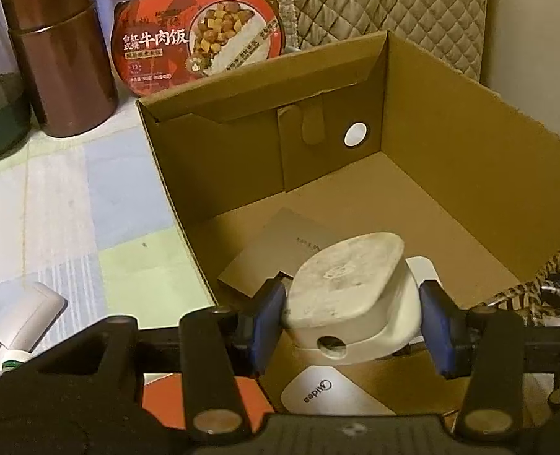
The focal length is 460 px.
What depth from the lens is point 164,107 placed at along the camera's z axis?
0.31 metres

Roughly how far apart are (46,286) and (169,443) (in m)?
0.34

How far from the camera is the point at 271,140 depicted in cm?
36.8

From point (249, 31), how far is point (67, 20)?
8.22 inches

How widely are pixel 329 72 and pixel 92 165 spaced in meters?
0.27

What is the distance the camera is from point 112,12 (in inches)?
49.36

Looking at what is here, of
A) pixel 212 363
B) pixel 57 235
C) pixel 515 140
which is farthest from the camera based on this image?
pixel 57 235

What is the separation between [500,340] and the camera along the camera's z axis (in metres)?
0.09

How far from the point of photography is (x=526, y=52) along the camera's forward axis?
0.73 m

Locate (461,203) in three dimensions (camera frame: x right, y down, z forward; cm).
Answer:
(14.6, -1.8, 35.5)

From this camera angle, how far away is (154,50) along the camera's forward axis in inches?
19.88

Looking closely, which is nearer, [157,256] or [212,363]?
[212,363]

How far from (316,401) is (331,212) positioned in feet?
0.57

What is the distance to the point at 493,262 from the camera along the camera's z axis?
1.105 feet

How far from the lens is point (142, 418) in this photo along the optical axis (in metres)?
0.07

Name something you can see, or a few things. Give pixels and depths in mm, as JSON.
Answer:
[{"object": "white bottle", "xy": [25, 322], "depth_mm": 317}, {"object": "brown canister", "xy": [56, 44], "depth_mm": 435}, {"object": "open cardboard box", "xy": [490, 118], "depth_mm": 285}, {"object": "white rounded plastic case", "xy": [347, 291], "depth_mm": 136}, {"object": "red meal pack", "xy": [199, 31], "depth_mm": 492}]

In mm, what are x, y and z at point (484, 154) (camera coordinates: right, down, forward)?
(145, -51, 304)

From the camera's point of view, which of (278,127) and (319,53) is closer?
(319,53)
